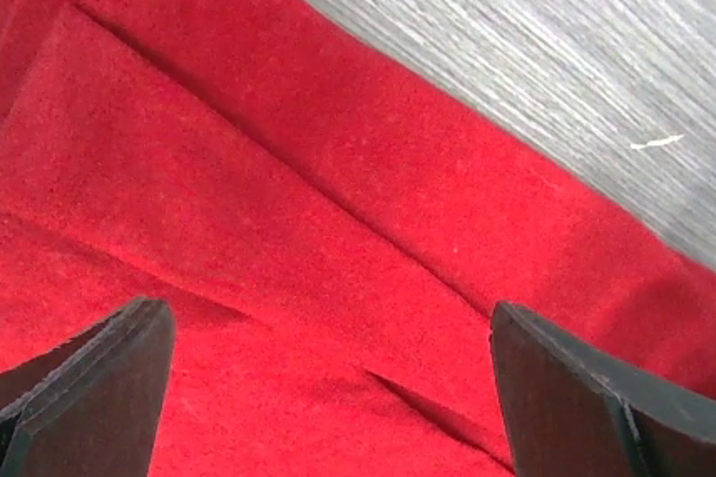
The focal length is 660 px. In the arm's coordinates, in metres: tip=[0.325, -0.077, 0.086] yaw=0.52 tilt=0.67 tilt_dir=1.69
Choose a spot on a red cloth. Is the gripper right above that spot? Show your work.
Red cloth: pixel (151, 126)
Spot straight below the gripper: (269, 241)
Offset right in the picture ≈ -0.035 m
Offset up in the picture ≈ 0.038 m
Picture right, in the arm's axes = (cos(yaw), sin(yaw)) = (cos(0.52), sin(0.52)) = (0.868, 0.497)
Picture up, in the arm's axes = (-sin(yaw), cos(yaw)) = (-0.497, 0.868)
Move = offset right × picture right + offset up × picture up = -0.035 × (0.868, 0.497) + 0.038 × (-0.497, 0.868) = (-0.049, 0.016) m
Goal = tip + move = (0.325, -0.077) + (-0.049, 0.016) = (0.276, -0.061) m
Length of the move = √((-0.049)² + 0.016²) = 0.052 m
Lined up (within 0.02 m)? 0.052 ≥ 0.02, so no
